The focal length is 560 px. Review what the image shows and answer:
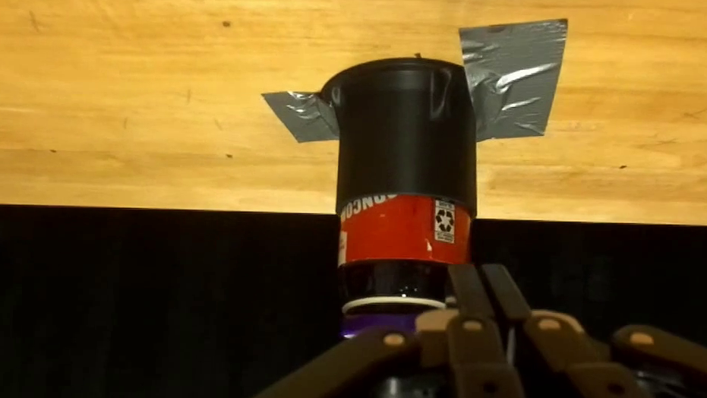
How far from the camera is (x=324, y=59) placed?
0.930 ft

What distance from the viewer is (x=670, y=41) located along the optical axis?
0.832ft

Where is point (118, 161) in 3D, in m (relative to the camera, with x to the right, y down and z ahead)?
(-0.178, -0.028, 0.434)

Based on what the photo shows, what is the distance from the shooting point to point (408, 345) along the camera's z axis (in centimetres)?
12.1

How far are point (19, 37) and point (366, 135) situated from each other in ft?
0.566

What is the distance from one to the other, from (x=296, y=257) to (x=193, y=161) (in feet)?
1.349

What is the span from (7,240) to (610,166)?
0.914 m

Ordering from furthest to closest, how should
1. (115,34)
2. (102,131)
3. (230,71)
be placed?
(102,131) > (230,71) > (115,34)

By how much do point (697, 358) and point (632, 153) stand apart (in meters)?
0.299

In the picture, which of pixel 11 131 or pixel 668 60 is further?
pixel 11 131

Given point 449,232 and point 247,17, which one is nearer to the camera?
point 247,17

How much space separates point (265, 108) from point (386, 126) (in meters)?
0.088

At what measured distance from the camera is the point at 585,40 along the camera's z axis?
25.6 cm

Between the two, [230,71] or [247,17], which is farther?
[230,71]

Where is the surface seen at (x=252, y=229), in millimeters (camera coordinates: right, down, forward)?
(-151, 47, 846)

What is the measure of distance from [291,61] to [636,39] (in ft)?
0.537

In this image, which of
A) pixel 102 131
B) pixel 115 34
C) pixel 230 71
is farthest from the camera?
pixel 102 131

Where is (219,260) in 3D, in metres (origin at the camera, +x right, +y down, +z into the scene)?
(-0.200, 0.093, 0.841)

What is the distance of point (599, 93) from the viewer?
0.991 ft

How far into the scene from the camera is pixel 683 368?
10.8 cm

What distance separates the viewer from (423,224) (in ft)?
0.904

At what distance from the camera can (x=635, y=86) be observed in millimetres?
291

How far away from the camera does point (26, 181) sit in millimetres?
496
